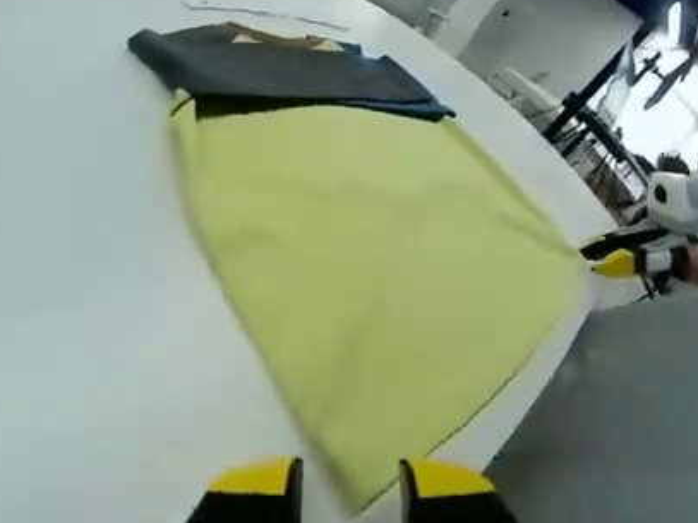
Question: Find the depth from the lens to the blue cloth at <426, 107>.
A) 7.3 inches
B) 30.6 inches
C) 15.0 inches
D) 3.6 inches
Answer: C) 15.0 inches

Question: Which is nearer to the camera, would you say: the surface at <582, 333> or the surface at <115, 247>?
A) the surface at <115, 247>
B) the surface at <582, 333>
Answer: A) the surface at <115, 247>

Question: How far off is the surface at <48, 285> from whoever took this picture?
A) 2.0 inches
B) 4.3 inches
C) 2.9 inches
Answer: B) 4.3 inches

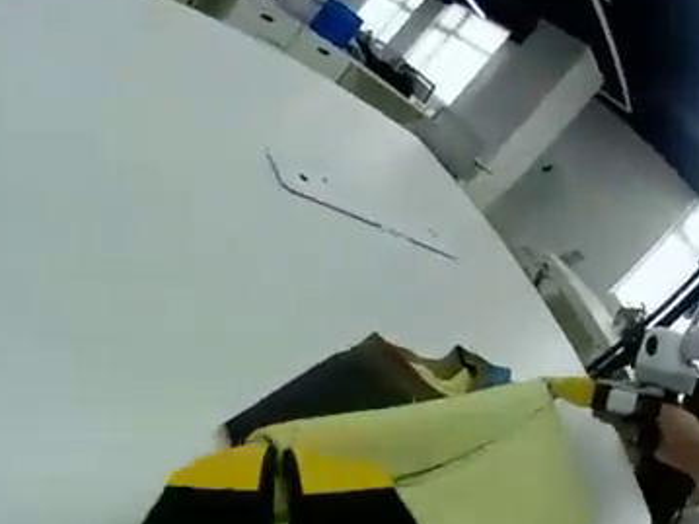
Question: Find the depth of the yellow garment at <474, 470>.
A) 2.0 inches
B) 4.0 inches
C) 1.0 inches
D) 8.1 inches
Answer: D) 8.1 inches

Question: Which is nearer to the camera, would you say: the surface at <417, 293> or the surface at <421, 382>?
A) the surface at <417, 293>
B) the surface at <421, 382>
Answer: B) the surface at <421, 382>

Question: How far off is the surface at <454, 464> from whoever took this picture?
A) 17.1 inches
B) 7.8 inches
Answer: B) 7.8 inches

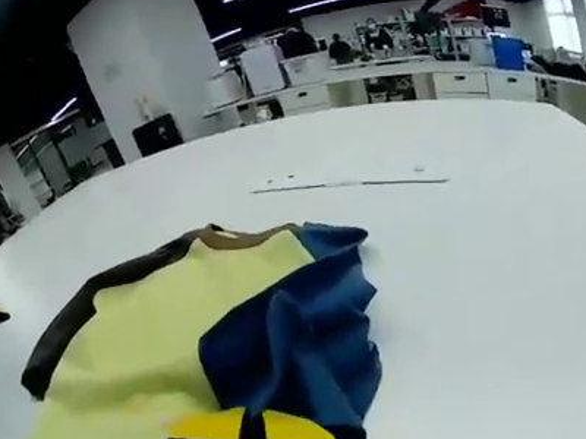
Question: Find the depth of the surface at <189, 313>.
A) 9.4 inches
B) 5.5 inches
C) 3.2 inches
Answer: A) 9.4 inches

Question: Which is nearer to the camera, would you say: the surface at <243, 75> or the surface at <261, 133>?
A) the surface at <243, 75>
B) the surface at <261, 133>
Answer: B) the surface at <261, 133>

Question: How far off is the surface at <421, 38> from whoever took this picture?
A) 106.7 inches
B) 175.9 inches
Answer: B) 175.9 inches

